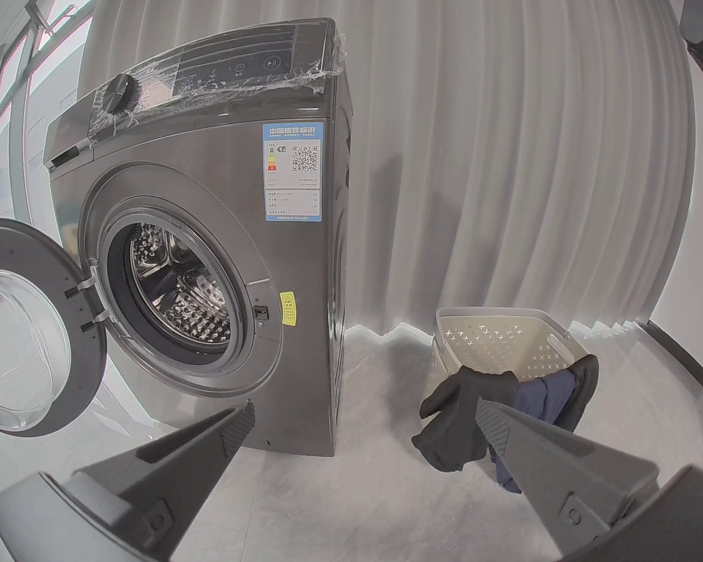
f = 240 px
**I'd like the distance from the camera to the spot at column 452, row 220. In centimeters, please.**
That's 79.0 cm.

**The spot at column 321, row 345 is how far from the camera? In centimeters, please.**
It's about 34.9 cm away.

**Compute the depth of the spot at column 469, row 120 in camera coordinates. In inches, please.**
About 24.8 in.

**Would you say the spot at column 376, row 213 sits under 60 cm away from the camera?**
no

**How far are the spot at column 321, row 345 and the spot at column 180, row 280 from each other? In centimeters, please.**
My estimate is 58.8 cm.

